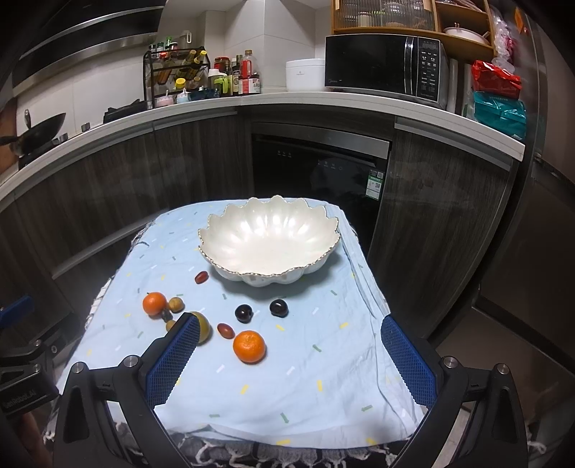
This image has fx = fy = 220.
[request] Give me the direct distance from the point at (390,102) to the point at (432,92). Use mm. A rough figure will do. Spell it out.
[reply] Two hundred thirty-seven millimetres
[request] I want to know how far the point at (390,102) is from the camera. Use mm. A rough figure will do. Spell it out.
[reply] Three hundred eighty-three millimetres
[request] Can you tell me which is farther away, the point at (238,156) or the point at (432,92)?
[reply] The point at (238,156)
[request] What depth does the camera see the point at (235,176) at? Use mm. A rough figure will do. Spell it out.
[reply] Nine hundred twenty-eight millimetres
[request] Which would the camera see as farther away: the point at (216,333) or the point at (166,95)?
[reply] The point at (166,95)
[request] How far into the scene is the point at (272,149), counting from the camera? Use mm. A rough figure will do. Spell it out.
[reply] Seven hundred eighty-five millimetres
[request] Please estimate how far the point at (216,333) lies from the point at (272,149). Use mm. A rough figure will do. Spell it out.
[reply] Seven hundred four millimetres
